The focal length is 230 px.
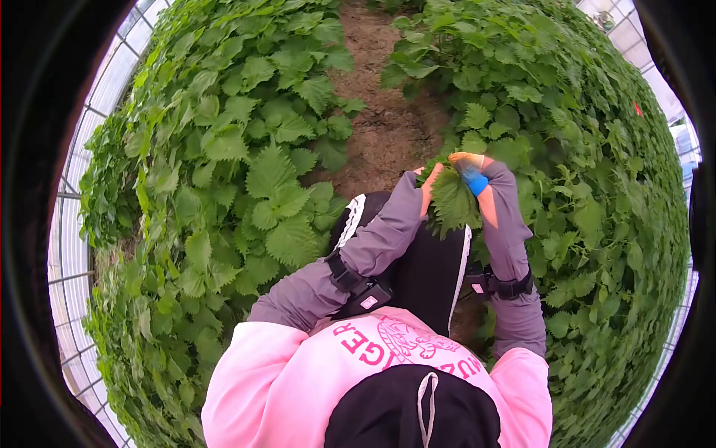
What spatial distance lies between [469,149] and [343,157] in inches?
13.75

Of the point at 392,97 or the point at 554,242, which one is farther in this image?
the point at 392,97

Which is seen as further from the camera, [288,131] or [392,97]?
[392,97]

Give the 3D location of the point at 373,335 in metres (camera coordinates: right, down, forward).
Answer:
(0.019, 0.132, 0.240)

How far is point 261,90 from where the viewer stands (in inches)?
22.20

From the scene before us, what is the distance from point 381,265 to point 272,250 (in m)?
0.213

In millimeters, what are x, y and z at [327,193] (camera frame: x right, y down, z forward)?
(-73, -64, 559)

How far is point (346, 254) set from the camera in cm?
29.8

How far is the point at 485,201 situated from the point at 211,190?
18.28 inches

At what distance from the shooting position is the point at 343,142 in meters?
0.635

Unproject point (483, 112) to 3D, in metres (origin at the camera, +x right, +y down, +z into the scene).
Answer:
(0.331, -0.280, 0.489)

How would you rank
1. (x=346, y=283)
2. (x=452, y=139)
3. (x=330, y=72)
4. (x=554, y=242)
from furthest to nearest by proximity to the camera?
(x=330, y=72)
(x=452, y=139)
(x=554, y=242)
(x=346, y=283)

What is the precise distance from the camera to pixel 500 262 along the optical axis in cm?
26.3

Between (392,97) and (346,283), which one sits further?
(392,97)

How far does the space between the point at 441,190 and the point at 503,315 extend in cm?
21.8

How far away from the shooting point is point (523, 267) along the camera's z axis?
0.248 m

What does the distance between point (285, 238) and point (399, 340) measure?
0.867ft

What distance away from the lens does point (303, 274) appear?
31.5cm

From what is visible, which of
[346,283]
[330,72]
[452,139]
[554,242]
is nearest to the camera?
[346,283]

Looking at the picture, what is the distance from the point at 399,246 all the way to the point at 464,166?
0.430ft

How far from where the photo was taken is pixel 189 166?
1.493 feet

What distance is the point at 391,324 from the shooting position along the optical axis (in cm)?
30.4

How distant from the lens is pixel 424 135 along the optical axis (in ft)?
2.697
